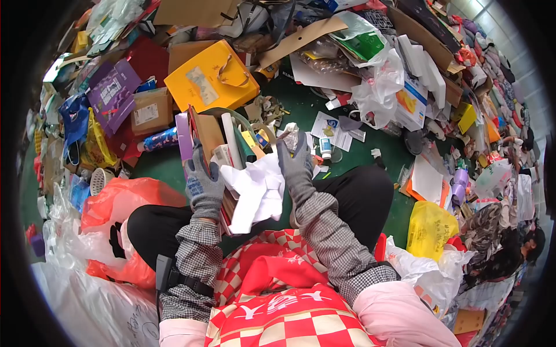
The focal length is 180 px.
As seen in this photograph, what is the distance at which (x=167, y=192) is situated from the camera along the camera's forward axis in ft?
1.366

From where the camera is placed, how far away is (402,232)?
836mm

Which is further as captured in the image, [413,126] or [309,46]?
[413,126]

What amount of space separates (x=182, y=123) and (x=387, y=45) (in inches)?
35.47

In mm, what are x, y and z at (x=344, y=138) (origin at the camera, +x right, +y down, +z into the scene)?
(278, -186, 854)

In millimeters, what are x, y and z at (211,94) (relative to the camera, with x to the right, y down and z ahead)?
(-333, -350, 657)

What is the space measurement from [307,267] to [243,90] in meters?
0.709

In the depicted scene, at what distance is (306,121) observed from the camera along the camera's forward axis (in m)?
0.851

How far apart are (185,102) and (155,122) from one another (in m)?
0.195

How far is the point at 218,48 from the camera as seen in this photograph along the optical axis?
62.6 centimetres

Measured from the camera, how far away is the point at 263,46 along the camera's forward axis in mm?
774

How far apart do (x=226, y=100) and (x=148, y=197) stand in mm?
501

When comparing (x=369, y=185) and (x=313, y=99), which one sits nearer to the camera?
(x=369, y=185)

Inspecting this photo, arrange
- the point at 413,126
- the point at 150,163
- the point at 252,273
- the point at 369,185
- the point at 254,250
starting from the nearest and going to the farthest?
the point at 252,273 → the point at 369,185 → the point at 254,250 → the point at 150,163 → the point at 413,126

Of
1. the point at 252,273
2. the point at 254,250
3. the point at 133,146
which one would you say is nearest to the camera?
the point at 252,273

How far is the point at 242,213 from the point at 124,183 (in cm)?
42.9

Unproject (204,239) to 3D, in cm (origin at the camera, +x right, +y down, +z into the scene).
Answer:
(-14.9, 11.3, 27.7)

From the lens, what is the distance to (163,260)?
0.748 ft

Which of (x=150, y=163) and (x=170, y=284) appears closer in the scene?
(x=170, y=284)

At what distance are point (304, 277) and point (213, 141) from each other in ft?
1.367

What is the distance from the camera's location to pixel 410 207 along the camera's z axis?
34.24 inches

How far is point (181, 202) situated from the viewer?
0.442 metres

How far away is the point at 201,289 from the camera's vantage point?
0.802 feet
